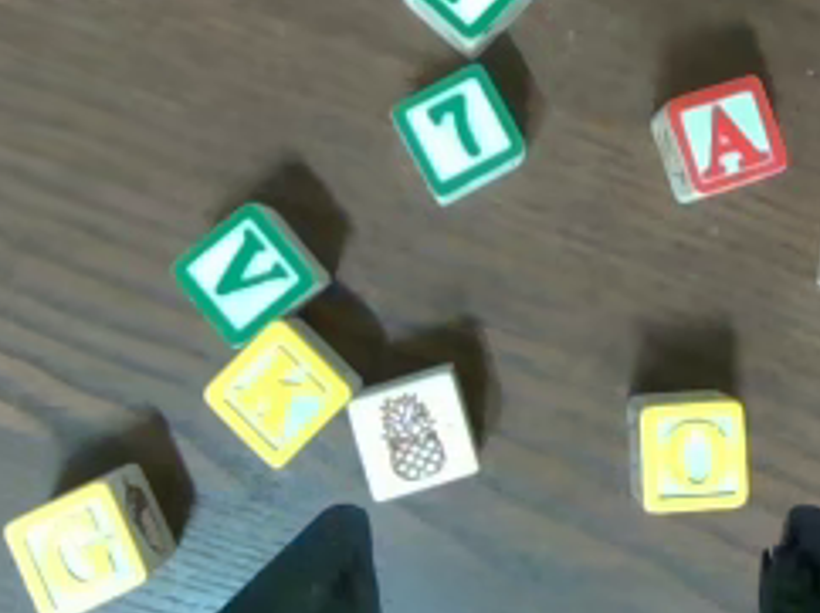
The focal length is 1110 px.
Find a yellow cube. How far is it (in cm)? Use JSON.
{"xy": [279, 387], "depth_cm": 30.5}
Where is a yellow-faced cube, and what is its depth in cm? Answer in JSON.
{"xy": [686, 448], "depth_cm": 31.2}
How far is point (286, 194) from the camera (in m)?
0.340
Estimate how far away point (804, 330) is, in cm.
34.8
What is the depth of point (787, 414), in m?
0.345
